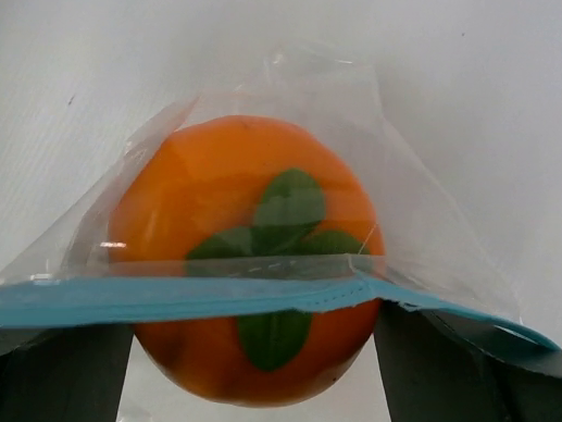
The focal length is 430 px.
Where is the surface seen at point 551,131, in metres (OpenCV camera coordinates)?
(0.128, -0.038, 0.206)

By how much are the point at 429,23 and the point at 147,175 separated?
17.1cm

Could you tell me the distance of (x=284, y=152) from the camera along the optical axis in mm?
119

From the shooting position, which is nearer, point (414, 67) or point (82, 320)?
point (82, 320)

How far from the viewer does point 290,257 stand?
113mm

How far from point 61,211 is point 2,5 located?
0.130 meters

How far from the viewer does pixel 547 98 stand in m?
0.206

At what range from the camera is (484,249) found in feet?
0.685

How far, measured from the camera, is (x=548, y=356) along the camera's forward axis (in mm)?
75

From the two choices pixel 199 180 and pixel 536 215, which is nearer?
pixel 199 180

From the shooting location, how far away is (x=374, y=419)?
21.5cm

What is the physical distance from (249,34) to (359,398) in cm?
19.8

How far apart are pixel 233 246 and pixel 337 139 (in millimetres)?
126

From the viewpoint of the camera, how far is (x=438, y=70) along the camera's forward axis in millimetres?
213

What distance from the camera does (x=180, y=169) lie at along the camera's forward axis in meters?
0.112

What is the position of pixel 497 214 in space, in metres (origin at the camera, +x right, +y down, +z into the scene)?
(0.104, 0.002, 0.208)

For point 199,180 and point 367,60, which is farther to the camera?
point 367,60
